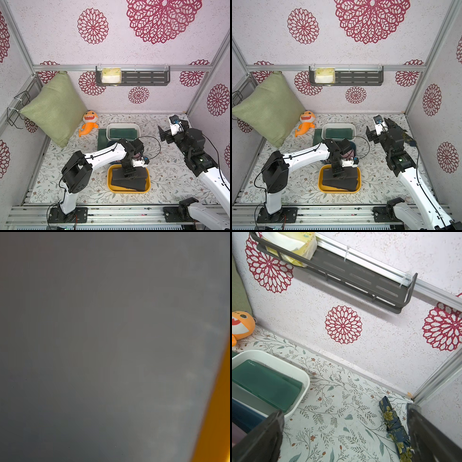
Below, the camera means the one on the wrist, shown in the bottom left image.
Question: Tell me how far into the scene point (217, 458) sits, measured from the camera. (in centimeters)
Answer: 13.3cm.

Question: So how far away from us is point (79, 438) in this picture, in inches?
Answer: 2.4in.

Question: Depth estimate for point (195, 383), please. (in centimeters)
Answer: 6.8cm.

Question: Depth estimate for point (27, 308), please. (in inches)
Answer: 2.2in.

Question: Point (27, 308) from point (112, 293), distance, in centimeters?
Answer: 1.5cm.

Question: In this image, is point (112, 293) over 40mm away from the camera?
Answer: Yes.

